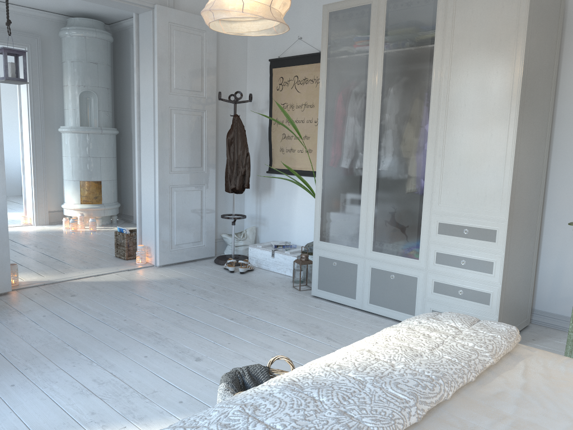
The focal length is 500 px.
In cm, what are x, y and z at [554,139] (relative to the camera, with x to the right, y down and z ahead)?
(178, -56, 330)

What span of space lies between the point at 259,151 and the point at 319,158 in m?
1.61

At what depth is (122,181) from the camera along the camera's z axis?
24.4ft

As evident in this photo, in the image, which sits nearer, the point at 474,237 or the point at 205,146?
the point at 474,237

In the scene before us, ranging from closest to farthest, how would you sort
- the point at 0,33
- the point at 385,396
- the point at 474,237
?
the point at 385,396, the point at 474,237, the point at 0,33

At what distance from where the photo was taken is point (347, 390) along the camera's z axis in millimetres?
1129

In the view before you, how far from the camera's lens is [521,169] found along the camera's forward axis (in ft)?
9.49

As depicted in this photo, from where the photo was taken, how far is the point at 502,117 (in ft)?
9.18

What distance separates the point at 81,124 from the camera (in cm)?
663

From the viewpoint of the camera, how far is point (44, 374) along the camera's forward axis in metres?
2.47

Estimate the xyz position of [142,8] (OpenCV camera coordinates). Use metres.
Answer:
(-1.25, -1.88, 4.33)

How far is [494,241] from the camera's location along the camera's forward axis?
2.90 m

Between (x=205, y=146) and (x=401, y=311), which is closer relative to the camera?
(x=401, y=311)

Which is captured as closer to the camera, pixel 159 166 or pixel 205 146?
pixel 159 166

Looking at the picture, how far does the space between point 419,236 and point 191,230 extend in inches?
107

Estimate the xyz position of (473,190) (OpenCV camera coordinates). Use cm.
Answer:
(111, -20, 295)

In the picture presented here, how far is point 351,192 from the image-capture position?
20.9 ft

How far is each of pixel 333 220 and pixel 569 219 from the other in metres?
3.33

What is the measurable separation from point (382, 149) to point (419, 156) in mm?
554

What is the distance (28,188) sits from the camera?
676cm

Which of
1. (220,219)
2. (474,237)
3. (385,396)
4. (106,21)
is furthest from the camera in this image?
(106,21)

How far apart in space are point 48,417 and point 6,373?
21.8 inches

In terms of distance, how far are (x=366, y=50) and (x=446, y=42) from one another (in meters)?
3.88
